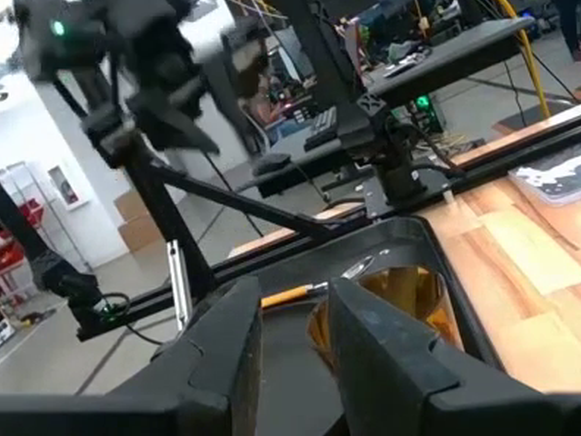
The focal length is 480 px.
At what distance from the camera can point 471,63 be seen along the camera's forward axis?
42.30 inches

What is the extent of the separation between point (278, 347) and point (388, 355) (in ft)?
1.460

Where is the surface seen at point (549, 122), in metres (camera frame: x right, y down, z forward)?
(0.399, -0.148, 0.761)

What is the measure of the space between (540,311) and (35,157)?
17.748 ft

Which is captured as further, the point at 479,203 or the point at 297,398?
the point at 479,203

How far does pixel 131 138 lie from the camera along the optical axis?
42.6 centimetres

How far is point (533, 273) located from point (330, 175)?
0.782 m

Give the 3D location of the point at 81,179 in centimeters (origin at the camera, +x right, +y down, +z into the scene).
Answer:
(-228.6, -41.6, 500.9)

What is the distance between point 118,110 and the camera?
1.357ft

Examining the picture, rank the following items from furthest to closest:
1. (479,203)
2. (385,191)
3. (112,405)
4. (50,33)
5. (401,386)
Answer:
(385,191)
(479,203)
(50,33)
(401,386)
(112,405)

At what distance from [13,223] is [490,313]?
0.688 m

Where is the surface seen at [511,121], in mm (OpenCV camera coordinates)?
(1481, -654, 3297)

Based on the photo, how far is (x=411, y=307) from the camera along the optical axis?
304 mm

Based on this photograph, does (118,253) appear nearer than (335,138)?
No

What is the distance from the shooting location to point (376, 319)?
0.085 metres

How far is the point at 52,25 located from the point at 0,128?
5.254 meters

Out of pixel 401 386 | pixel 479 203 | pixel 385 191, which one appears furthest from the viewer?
pixel 385 191

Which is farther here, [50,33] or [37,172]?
[37,172]

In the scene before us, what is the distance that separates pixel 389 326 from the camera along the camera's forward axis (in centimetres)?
8.2

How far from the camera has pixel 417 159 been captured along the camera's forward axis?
0.815 metres

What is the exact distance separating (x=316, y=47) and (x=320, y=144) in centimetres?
57.3

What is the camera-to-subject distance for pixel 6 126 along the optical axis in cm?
476.8

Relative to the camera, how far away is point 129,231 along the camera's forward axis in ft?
16.658
